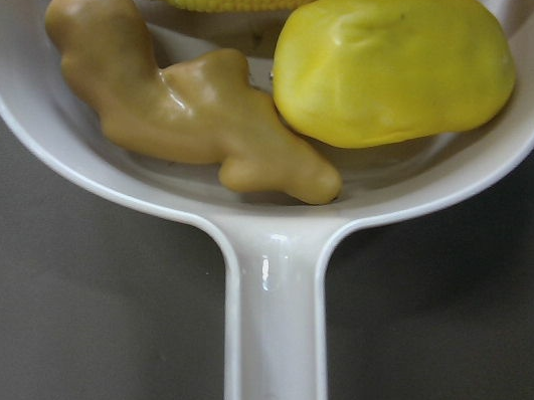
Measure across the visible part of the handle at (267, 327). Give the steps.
Actual span: about 2.8 cm
Opposite edges: (225, 327), (324, 327)
Apparent span = 324 - 225 = 99 px
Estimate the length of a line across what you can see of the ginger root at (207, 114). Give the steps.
Actual span: about 12.8 cm
Opposite edges: (45, 22), (339, 190)
Apparent span = sqrt((339 - 45)^2 + (190 - 22)^2) = 339 px
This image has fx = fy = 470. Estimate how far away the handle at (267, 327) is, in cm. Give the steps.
Distance = focal length * actual span / apparent span = 470 * 2.8 / 99 = 13.3 cm
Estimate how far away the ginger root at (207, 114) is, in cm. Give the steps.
Distance = focal length * actual span / apparent span = 470 * 12.8 / 339 = 17.7 cm
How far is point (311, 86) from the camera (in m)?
0.165
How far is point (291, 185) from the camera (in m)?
0.182
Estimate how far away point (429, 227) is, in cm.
21.7
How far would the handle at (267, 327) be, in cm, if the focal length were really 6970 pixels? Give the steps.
Distance = focal length * actual span / apparent span = 6970 * 2.8 / 99 = 197.1 cm
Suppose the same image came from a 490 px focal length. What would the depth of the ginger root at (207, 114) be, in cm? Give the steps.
Distance = focal length * actual span / apparent span = 490 * 12.8 / 339 = 18.5 cm
